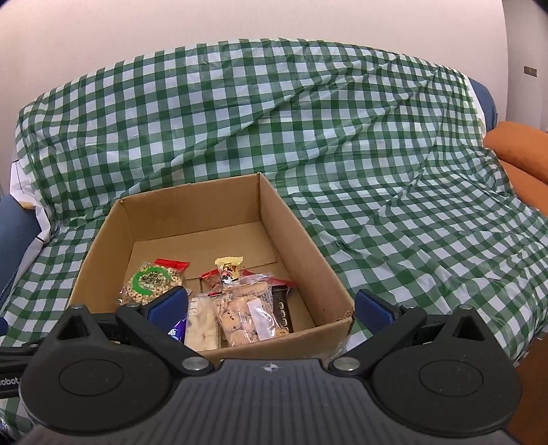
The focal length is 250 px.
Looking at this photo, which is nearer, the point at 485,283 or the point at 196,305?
the point at 196,305

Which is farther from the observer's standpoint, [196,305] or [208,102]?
[208,102]

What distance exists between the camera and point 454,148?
0.787 metres

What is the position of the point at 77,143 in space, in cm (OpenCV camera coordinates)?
(-50.8, -22.6, 50.1)

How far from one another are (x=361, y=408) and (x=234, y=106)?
2.242 feet

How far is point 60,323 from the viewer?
2.48 inches

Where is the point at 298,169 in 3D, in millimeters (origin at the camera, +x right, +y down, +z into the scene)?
(74, -166, 684)

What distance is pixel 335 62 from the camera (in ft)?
2.066

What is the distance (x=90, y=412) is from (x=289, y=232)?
1.073ft

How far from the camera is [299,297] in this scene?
1.123 ft

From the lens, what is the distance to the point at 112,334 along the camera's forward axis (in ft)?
0.243

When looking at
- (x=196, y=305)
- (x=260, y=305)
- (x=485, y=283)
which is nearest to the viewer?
(x=260, y=305)

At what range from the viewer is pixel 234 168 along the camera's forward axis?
0.658m

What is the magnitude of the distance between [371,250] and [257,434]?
475 millimetres

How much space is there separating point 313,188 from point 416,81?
58.4cm

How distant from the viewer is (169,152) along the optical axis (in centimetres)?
59.8

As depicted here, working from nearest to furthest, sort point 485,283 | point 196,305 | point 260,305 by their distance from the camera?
point 260,305 → point 196,305 → point 485,283

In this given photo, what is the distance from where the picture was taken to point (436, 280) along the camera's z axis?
375 millimetres

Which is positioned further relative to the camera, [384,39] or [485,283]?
[384,39]

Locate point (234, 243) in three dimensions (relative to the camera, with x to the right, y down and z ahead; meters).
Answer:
(-0.068, 0.025, 0.461)

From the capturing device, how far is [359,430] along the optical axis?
3.5 cm

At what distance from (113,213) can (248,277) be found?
268 millimetres

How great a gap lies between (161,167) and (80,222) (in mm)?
291
